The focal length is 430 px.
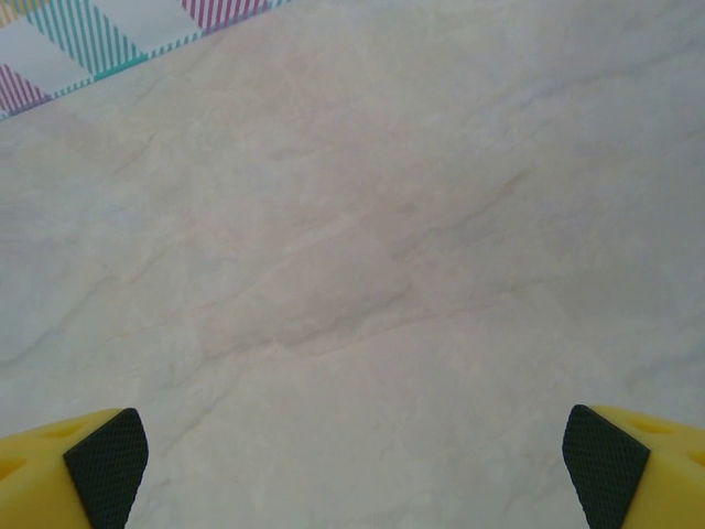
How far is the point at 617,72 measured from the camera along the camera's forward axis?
25.9cm

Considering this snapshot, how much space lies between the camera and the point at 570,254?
23.2 centimetres

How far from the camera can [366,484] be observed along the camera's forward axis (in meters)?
0.230

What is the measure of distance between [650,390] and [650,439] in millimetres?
154

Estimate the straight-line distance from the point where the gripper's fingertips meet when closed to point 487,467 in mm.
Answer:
150

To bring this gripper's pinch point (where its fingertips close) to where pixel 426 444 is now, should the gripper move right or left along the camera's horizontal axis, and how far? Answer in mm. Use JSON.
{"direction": "right", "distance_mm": 40}

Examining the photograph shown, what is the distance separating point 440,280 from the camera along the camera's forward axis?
255 mm

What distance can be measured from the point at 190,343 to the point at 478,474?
0.211m

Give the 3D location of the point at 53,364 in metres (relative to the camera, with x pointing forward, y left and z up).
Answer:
(0.365, 0.250, -0.083)

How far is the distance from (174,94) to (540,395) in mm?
427

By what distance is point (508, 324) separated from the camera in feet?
0.758

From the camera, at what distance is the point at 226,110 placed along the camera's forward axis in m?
0.396

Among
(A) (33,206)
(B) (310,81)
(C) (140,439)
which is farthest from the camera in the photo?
(A) (33,206)

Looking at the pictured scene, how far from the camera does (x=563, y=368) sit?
0.213 meters

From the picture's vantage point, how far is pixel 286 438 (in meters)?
0.257

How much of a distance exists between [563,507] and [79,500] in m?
0.199

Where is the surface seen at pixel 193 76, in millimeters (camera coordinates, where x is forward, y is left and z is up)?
(438, 157, 193)

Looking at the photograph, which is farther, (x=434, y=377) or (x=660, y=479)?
(x=434, y=377)

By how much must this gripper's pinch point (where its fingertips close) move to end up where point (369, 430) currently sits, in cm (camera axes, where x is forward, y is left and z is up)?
(14.7, -1.1, -5.6)

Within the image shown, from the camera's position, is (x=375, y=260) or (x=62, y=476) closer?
(x=62, y=476)

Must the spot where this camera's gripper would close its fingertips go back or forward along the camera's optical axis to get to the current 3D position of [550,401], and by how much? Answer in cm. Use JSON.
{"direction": "forward", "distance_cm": 11.7}

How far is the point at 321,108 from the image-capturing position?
1.140ft

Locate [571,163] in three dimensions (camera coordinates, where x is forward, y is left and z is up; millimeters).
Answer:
(250, -130, 59)

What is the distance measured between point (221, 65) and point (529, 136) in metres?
0.307

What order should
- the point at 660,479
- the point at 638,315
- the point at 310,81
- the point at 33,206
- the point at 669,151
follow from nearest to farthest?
the point at 660,479 → the point at 638,315 → the point at 669,151 → the point at 310,81 → the point at 33,206

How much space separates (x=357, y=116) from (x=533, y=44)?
0.129 metres
